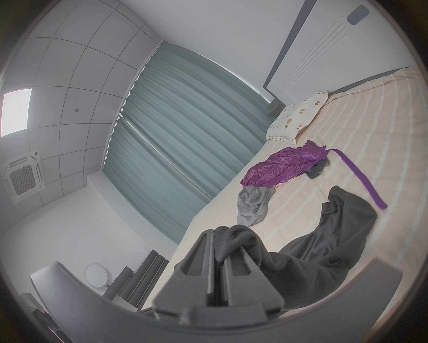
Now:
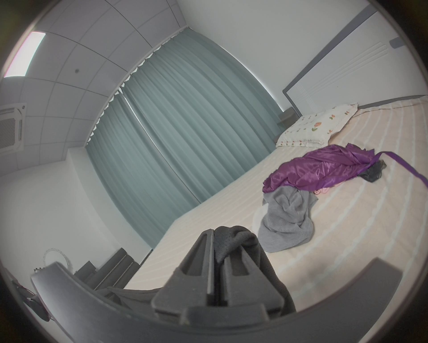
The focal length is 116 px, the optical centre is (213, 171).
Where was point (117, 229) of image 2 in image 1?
[146, 234]
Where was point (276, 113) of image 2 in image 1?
[264, 106]
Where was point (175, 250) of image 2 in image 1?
[194, 239]
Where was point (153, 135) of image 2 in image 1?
[160, 150]
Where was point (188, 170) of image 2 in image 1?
[196, 173]
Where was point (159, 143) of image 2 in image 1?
[167, 155]
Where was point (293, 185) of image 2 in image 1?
[253, 184]
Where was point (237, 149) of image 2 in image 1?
[234, 147]
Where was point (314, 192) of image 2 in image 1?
[273, 186]
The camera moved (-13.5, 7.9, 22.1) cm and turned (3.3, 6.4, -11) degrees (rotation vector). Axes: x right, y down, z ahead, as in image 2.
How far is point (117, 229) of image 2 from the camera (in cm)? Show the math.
In image 1: (146, 234)
Lens distortion: too large to triangulate
Depth by eye ≈ 166.5 cm
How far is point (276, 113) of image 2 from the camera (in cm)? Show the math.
In image 1: (264, 106)
Lens distortion: too large to triangulate
Depth by eye ≈ 136.7 cm
